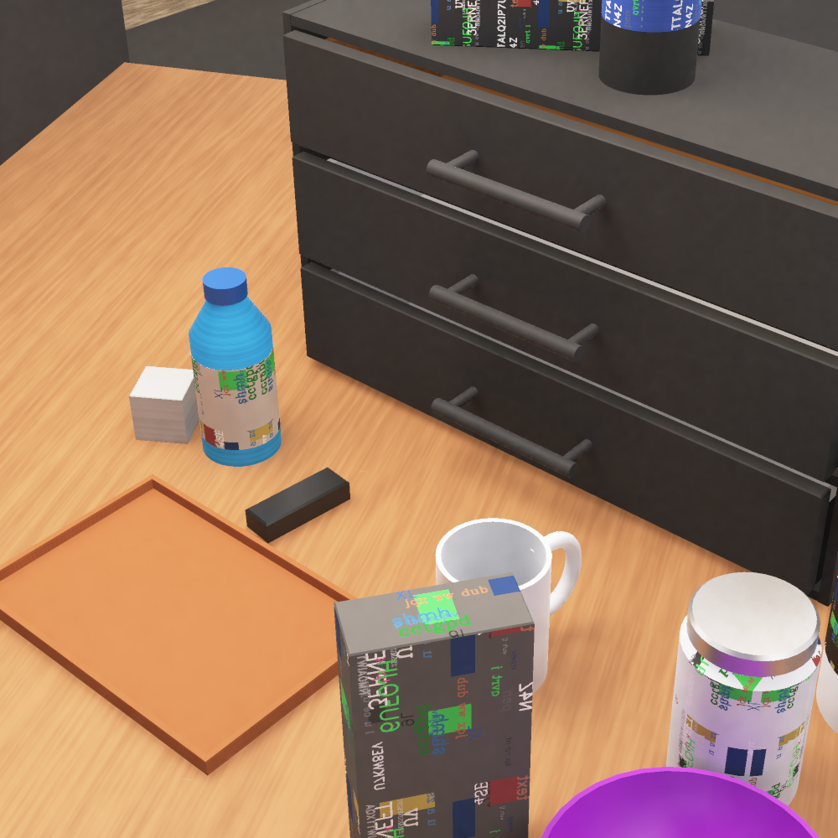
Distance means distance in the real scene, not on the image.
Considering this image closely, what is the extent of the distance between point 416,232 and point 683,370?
0.721ft

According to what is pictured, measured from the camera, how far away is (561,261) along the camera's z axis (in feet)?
3.223

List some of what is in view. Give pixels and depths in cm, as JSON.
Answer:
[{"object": "bottle", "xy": [234, 373], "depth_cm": 106.6}]

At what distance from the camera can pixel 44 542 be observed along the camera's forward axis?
3.378 ft

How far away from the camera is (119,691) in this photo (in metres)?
0.915

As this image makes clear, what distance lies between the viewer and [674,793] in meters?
0.815

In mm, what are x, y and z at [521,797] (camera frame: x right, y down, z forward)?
(52, 193, 789)

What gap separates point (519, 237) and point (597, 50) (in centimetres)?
13.0

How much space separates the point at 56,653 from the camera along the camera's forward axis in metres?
0.946

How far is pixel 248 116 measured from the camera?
5.281 feet

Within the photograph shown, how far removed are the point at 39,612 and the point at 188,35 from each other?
3.260 m

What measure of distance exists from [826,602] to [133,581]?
0.446m

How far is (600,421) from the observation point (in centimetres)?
102.5

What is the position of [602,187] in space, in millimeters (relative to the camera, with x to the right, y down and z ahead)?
(111, -140, 931)

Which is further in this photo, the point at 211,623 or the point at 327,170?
the point at 327,170

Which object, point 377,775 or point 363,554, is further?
point 363,554

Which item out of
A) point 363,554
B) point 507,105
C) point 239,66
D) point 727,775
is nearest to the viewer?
point 727,775

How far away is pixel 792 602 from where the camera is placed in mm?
799
